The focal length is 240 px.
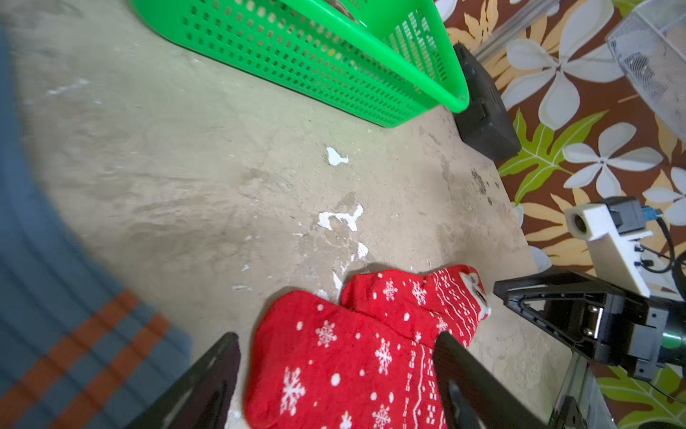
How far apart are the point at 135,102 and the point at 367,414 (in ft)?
0.854

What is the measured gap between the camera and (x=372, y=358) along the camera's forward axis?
0.189 metres

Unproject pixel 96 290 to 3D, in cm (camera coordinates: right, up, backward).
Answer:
(-11.7, -3.6, -11.6)

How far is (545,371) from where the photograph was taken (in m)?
0.399

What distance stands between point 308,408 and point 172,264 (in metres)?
0.122

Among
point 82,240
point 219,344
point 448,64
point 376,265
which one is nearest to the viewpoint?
point 219,344

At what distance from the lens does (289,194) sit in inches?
8.24

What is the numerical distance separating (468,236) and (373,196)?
0.212m

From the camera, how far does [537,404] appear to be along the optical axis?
34.9cm

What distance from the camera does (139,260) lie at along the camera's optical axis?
134 mm

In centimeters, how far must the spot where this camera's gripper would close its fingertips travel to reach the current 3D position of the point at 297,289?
9.7

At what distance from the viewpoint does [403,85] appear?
0.252 meters

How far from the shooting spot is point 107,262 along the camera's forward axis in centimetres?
12.6

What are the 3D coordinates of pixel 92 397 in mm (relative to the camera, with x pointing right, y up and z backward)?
(-104, -73, -101)

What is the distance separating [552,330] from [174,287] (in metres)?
0.333

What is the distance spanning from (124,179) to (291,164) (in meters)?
0.116

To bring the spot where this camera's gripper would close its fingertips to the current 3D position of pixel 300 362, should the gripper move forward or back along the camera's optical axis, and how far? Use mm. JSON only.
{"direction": "forward", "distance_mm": 69}

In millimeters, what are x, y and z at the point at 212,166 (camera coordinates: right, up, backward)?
(-94, 31, -176)

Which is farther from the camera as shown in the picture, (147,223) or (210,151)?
(210,151)

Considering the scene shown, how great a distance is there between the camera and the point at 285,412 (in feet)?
0.483

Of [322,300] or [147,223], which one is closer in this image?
[147,223]

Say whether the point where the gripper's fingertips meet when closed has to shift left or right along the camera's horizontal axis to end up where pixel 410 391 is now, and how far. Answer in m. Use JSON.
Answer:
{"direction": "right", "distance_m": 0.060}

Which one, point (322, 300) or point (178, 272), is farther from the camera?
point (322, 300)

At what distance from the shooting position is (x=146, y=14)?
169 mm

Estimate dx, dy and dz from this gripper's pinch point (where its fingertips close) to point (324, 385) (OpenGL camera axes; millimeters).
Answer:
(-11, -64, -73)

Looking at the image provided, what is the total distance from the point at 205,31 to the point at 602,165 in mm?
754

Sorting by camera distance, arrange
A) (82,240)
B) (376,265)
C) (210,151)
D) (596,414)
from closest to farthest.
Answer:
(82,240) → (210,151) → (376,265) → (596,414)
